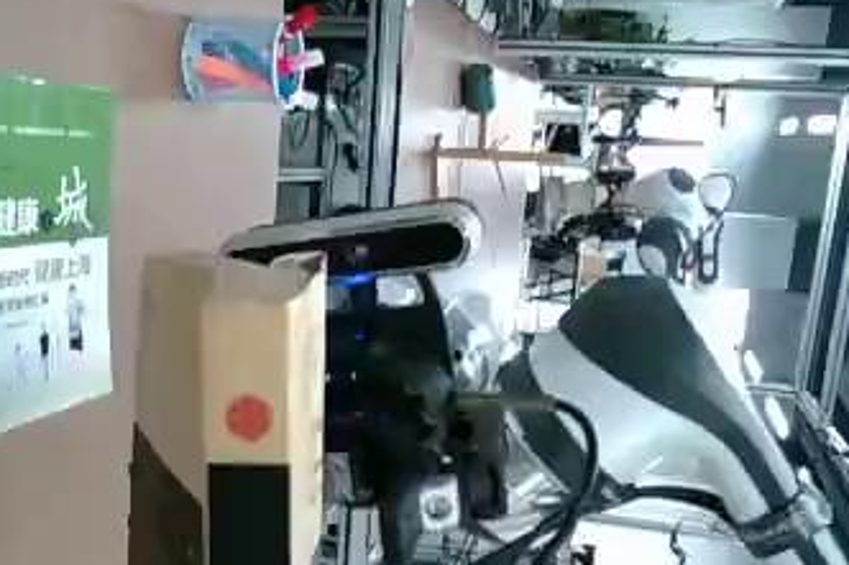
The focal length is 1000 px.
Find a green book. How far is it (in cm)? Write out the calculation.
Pixel: (39, 152)
Edge pixels: (39, 80), (39, 417)
Size in the image = 417 - 80 = 337 px
Actual size ~ 23.7 cm
Distance = focal length * actual size / size in the image = 1000 * 23.7 / 337 = 70.3 cm
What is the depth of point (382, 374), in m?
0.45
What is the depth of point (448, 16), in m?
2.21
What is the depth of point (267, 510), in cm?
12.5
